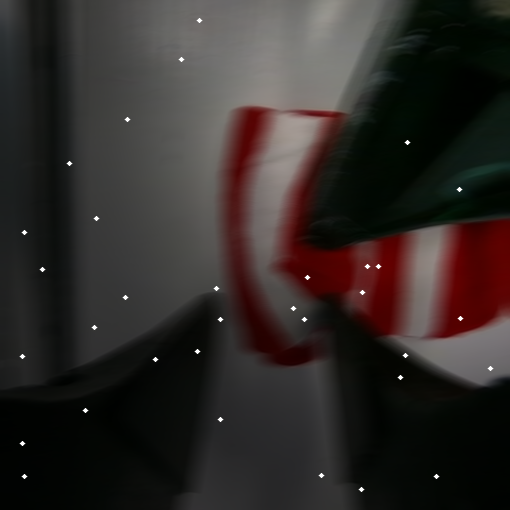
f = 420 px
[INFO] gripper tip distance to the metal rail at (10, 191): 10.2 cm
